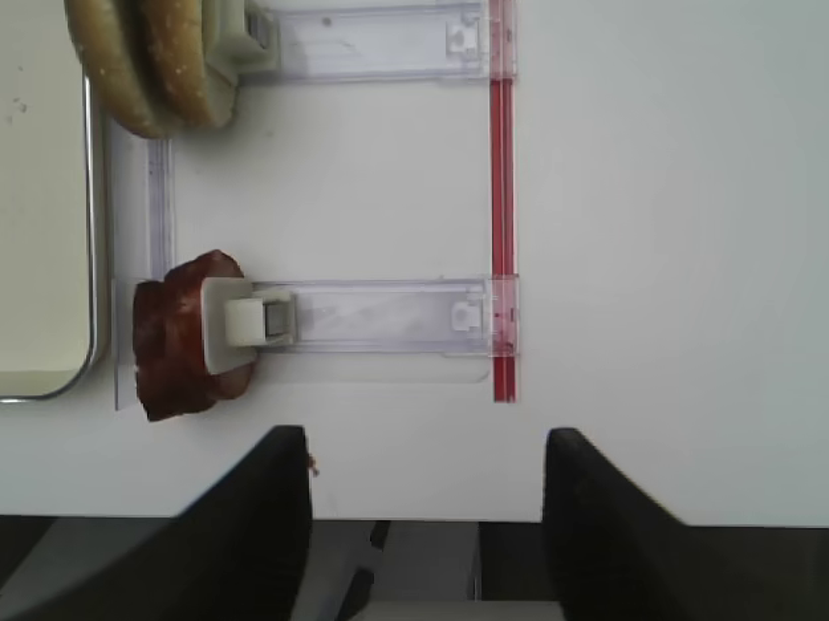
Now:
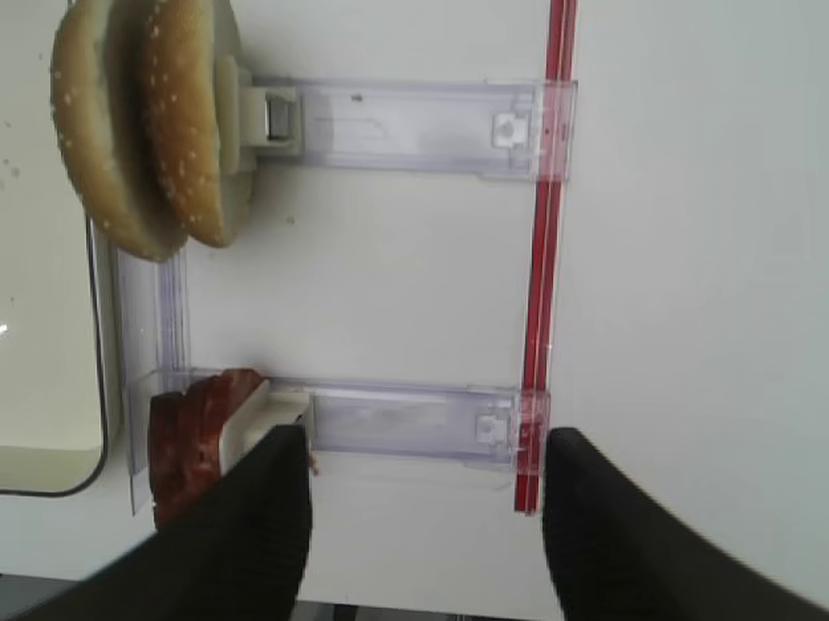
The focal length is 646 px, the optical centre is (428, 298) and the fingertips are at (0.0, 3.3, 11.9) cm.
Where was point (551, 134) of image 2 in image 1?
[497, 37]
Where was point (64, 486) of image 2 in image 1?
[50, 389]
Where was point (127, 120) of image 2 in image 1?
out of view
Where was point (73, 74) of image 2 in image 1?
out of view
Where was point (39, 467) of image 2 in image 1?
[26, 379]
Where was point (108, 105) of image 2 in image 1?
out of view
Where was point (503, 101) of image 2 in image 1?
[454, 13]
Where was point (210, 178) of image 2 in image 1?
[192, 23]
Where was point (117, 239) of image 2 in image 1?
[109, 92]
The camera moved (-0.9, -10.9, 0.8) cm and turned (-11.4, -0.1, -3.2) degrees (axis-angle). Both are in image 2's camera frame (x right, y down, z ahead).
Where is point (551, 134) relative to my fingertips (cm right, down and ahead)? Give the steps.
Match in image 1: (497, 37)
Lens distortion: small
Without the rotation = (497, 37) rotated by (11.4, 0.1, 3.2) degrees = (526, -123)
Disparity in y = -123 − 134 = -257 px
Pixels from centre = -123 − 298 = -421 px
Depth = (focal length × move down − pixels from centre × move ahead) ÷ disparity = (646 × (-10.9) − (-421) × 0.8) ÷ (-257) = (-7041.4 − (-336.8)) ÷ (-257) = -6704.6 ÷ (-257) = 26.1 cm
Right of the camera = (x − centre x) × depth ÷ focal length = (551 − 428) × 26.1 ÷ 646 = 5.0 cm
Down from the camera = (y − centre y) × depth ÷ focal length = (134 − 298) × 26.1 ÷ 646 = -6.6 cm
From the fingertips = (right, down, depth) − fingertips = (5.0, -6.6, 26.1) − (0.0, 3.3, 11.9) = (5.0, -9.9, 14.2) cm
Between the fingers? no
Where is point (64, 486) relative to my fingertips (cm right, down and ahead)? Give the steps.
Match in image 1: (50, 389)
Lens distortion: small
Without the rotation = (50, 389) rotated by (11.4, 0.1, 3.2) degrees = (52, 239)
Disparity in y = 239 − 486 = -247 px
Pixels from centre = 239 − 298 = -59 px
Depth = (focal length × move down − pixels from centre × move ahead) ÷ disparity = (646 × (-10.9) − (-59) × 0.8) ÷ (-247) = (-7041.4 − (-47.2)) ÷ (-247) = -6994.2 ÷ (-247) = 28.3 cm
Right of the camera ≈ -15.8 cm
Down from the camera ≈ 8.1 cm
From the fingertips = (right, down, depth) − fingertips = (-15.8, 8.1, 28.3) − (0.0, 3.3, 11.9) = (-15.8, 4.8, 16.4) cm
Between the fingers? no
